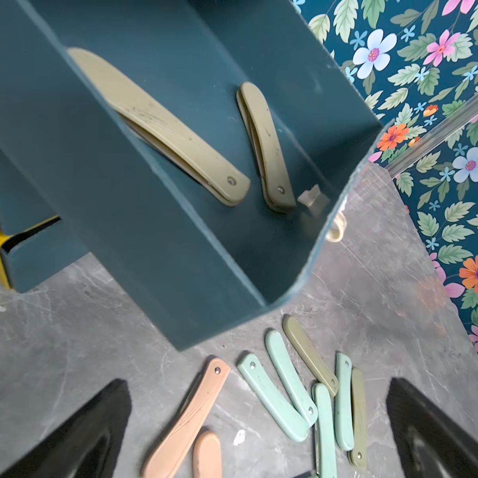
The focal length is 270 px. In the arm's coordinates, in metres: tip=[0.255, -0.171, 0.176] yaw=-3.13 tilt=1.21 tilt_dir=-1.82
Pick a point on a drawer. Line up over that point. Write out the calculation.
Drawer: at (209, 263)
Spot straight below the gripper: (142, 429)
Gap right in the image: about -0.040 m, ignoring height (the point only appears right of the landing spot because of the viewpoint)
Gap up in the image: about 0.016 m
Image right, in the arm's axes = (cos(yaw), sin(yaw)) = (cos(-3.13), sin(-3.13)) = (-1.000, -0.012)
Image up, in the arm's axes = (-sin(yaw), cos(yaw)) = (0.012, -1.000)
Move = gap right * image right + gap up * image up = -0.040 * (-1.000, -0.012) + 0.016 * (0.012, -1.000) = (0.040, -0.016) m
Goal = tip + move = (0.255, -0.171) + (0.040, -0.016) = (0.295, -0.187) m
Distance to move = sqrt(0.040^2 + (-0.016)^2) = 0.043 m
Lined up already (within 0.02 m)? 0.043 >= 0.02, so no
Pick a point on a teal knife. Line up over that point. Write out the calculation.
Teal knife: at (291, 422)
Spot straight below the gripper: (142, 429)
Gap right in the image: about 0.141 m
Gap up in the image: about 0.011 m
Image right, in the arm's axes = (cos(yaw), sin(yaw)) = (cos(-3.13), sin(-3.13)) = (-1.000, -0.012)
Image up, in the arm's axes = (-sin(yaw), cos(yaw)) = (0.012, -1.000)
Move = gap right * image right + gap up * image up = 0.141 * (-1.000, -0.012) + 0.011 * (0.012, -1.000) = (-0.141, -0.013) m
Goal = tip + move = (0.255, -0.171) + (-0.141, -0.013) = (0.114, -0.184) m
Distance to move = sqrt((-0.141)^2 + (-0.013)^2) = 0.142 m
Lined up already (within 0.02 m)? 0.142 >= 0.02, so no
